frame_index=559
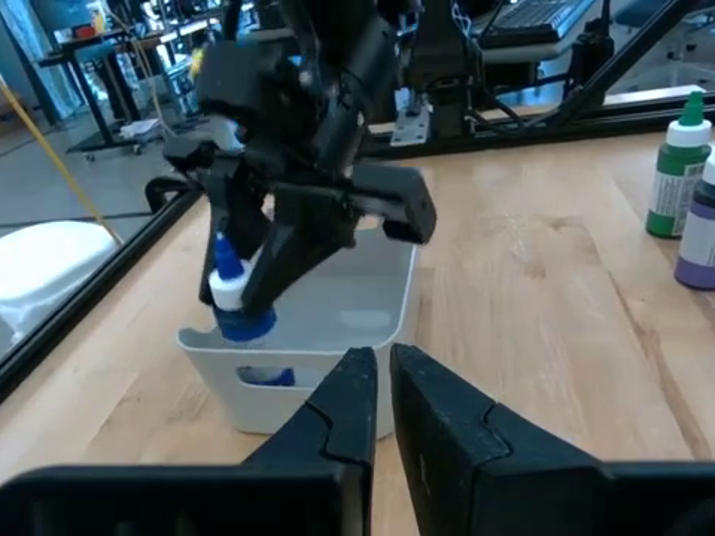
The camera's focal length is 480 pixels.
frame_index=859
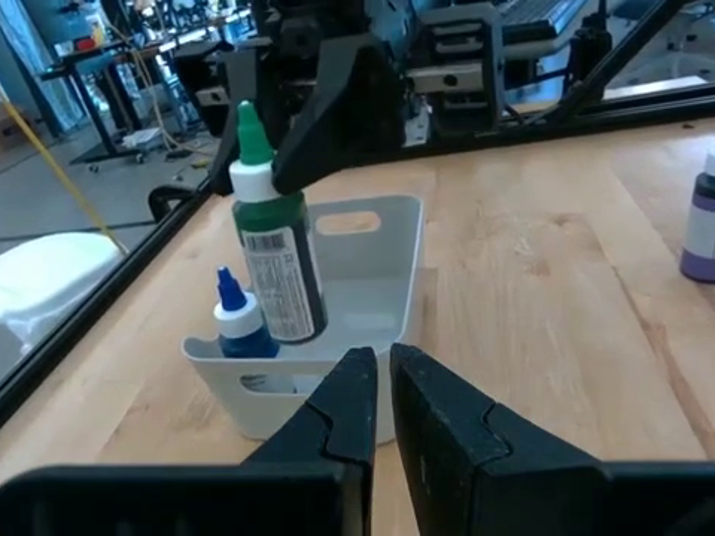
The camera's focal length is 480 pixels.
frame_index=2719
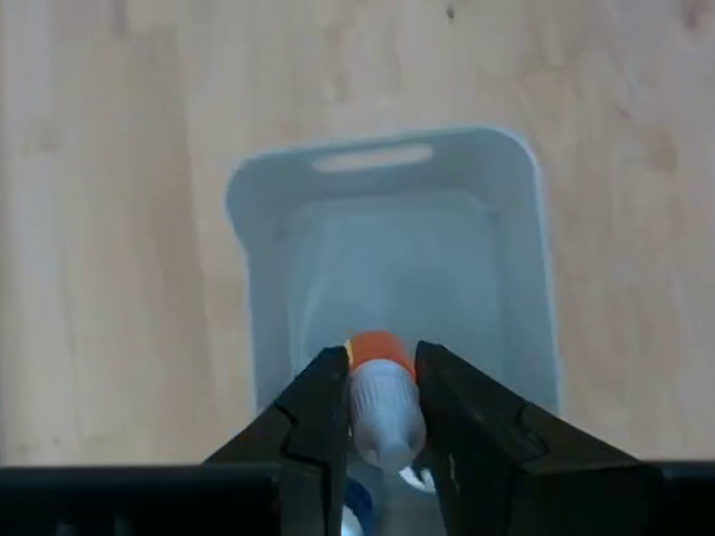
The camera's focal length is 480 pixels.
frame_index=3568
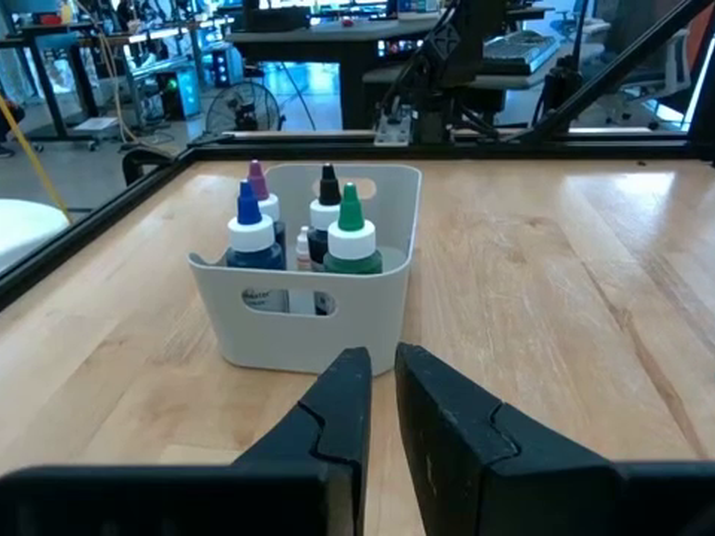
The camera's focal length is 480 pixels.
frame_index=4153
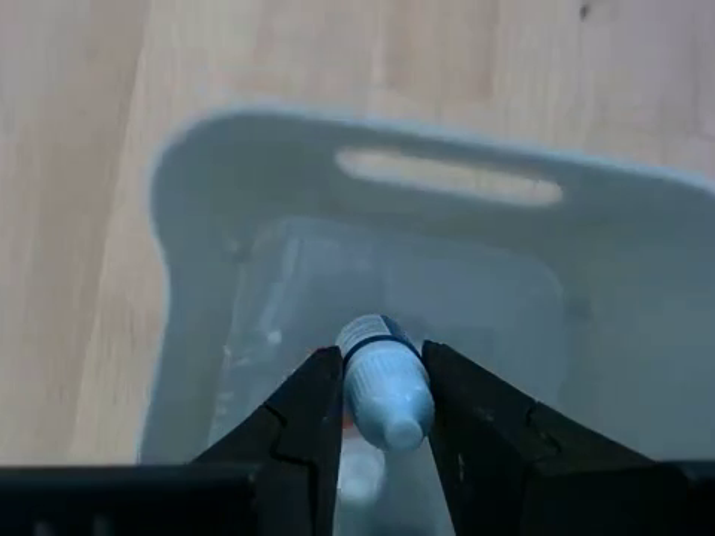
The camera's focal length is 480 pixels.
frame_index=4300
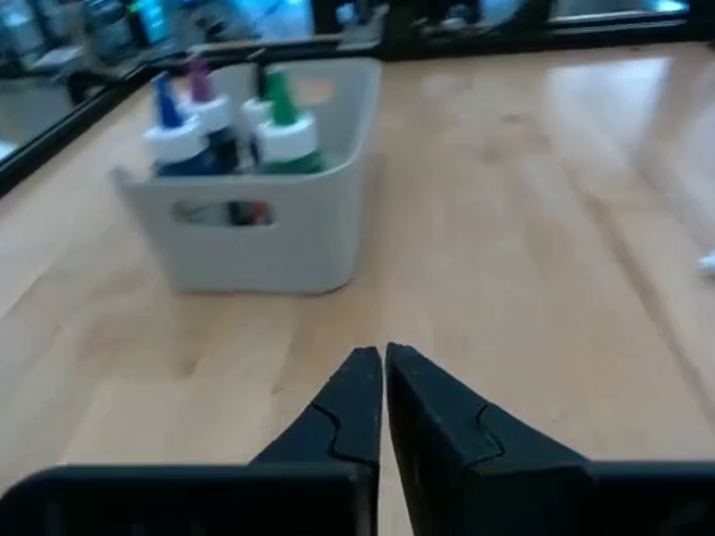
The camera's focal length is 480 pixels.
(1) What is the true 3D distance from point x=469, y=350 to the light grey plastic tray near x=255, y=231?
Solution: 12.5 centimetres
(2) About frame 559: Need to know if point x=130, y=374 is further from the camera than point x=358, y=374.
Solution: Yes
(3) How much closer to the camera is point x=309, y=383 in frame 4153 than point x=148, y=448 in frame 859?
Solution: 25.6 centimetres
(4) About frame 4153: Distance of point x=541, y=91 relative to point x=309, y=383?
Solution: 15.5 centimetres
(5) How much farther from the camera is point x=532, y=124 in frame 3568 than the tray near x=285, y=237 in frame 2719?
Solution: 46.6 centimetres
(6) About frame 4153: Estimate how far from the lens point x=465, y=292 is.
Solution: 17.6 centimetres
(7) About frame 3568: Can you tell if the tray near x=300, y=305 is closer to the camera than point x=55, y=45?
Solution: Yes
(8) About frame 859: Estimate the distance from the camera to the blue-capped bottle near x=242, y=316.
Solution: 27.5 centimetres
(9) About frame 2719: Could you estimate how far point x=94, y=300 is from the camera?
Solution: 29.9 centimetres
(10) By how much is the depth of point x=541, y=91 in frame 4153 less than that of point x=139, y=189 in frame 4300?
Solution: 5.4 centimetres
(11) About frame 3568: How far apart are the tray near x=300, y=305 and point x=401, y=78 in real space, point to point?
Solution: 49.3 centimetres
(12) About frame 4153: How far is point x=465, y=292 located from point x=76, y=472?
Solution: 15.3 centimetres
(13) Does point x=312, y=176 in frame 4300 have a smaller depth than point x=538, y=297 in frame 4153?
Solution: No
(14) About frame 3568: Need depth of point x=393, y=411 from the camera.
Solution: 28.6 centimetres
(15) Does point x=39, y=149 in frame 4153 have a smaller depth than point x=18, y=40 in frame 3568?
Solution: Yes
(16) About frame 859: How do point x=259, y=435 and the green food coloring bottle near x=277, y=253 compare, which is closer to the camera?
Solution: The green food coloring bottle near x=277, y=253
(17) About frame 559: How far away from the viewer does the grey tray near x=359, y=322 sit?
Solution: 41.1 centimetres
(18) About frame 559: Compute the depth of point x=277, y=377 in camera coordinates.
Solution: 29.0 centimetres
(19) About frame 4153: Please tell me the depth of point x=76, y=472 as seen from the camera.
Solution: 3.5 centimetres
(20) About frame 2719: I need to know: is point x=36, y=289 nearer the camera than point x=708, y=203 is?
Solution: No
